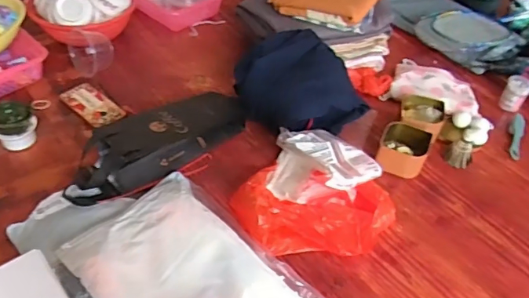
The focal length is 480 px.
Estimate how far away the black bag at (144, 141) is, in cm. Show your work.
Opposite edges: (63, 192), (246, 118)
True size: about 38.8 cm
Size in pixels = sqrt((246 - 63)^2 + (192 - 118)^2) = 197 px
Depth = focal length * true size / size in pixels = 480 * 38.8 / 197 = 94.5 cm
